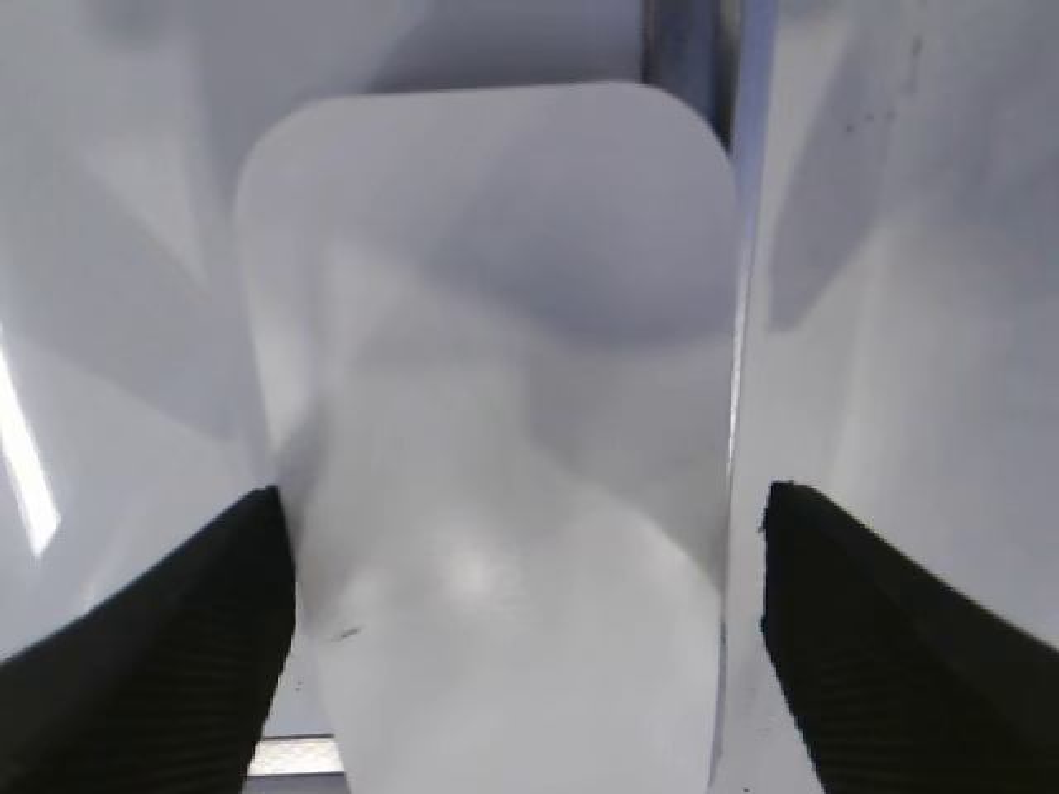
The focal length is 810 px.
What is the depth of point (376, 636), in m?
0.123
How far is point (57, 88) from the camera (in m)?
0.122
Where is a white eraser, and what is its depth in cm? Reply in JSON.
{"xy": [497, 416], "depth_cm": 11.2}
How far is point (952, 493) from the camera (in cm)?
16.7
